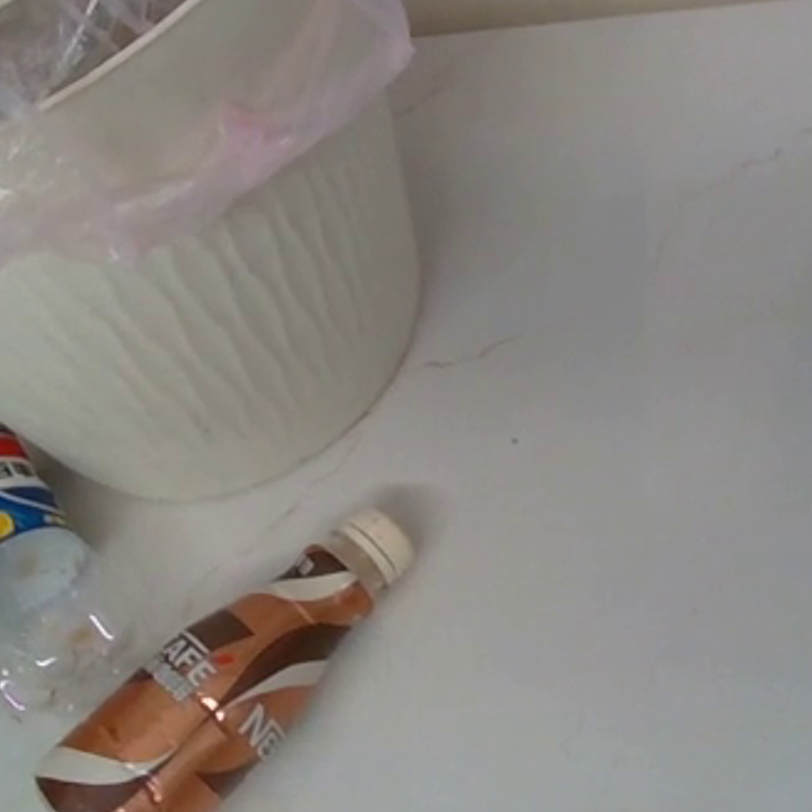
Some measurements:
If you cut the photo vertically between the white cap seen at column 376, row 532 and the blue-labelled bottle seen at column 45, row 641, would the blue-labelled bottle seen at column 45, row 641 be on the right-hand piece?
no

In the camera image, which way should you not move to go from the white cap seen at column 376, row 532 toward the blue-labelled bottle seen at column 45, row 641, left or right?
right

